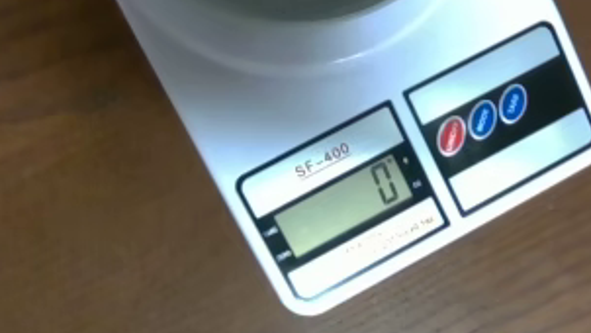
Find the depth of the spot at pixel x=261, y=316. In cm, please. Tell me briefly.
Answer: Its depth is about 26.1 cm.
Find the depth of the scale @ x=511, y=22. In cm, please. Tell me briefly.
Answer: Its depth is about 24.9 cm.
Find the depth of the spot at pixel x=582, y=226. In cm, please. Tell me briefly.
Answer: Its depth is about 26.4 cm.
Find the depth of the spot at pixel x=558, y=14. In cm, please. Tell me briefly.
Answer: Its depth is about 27.2 cm.
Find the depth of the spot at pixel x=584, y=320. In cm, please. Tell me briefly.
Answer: Its depth is about 26.1 cm.
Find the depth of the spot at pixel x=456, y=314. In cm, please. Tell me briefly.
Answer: Its depth is about 26.1 cm.
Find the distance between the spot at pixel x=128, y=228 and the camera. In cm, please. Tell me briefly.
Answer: About 26.3 cm.
